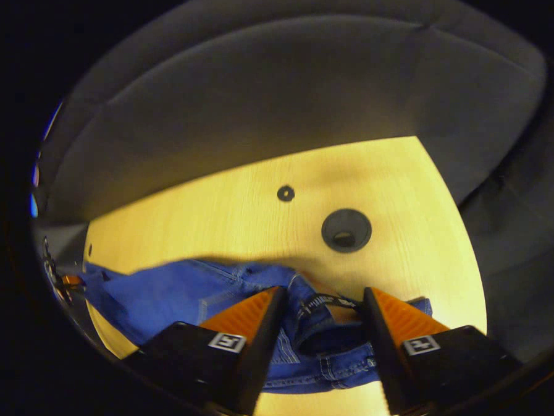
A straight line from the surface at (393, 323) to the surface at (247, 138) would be 25.4 centimetres long.
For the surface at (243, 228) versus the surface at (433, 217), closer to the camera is the surface at (433, 217).
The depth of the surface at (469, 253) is 15.1 centimetres.
